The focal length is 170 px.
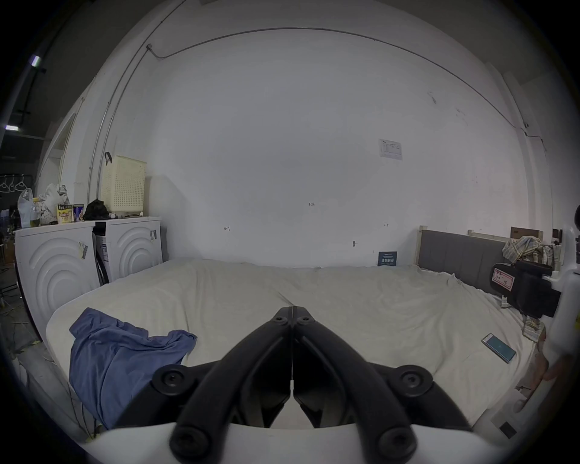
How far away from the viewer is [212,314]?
1.746ft

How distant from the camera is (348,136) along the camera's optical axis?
3.869 feet

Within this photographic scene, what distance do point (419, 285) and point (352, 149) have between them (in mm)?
1058

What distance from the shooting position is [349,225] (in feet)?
4.073

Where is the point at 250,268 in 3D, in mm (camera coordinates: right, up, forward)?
(-264, -237, 1106)

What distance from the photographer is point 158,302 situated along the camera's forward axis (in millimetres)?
523

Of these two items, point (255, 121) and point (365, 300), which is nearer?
point (365, 300)

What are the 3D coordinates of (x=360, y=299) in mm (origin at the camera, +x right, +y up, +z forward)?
(312, -299, 687)

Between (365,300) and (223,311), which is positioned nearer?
(223,311)

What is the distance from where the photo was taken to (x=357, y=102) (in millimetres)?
1139

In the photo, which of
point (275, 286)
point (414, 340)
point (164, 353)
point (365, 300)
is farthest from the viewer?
point (275, 286)

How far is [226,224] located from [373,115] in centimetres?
154.4

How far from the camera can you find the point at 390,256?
1.248m

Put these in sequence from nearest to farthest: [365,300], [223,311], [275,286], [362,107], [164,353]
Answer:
1. [164,353]
2. [223,311]
3. [365,300]
4. [275,286]
5. [362,107]

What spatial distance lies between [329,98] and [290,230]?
1.164 m

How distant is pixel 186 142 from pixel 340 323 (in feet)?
5.655

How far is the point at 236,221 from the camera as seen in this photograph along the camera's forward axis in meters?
1.270

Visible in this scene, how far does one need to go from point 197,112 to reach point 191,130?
201mm

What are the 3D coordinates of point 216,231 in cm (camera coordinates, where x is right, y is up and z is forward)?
(-58.5, 0.5, 128.3)

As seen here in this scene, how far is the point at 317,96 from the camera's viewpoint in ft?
3.777

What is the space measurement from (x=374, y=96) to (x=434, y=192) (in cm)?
103.7

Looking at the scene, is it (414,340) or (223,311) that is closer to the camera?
(414,340)

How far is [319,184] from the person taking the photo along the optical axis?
4.016 feet
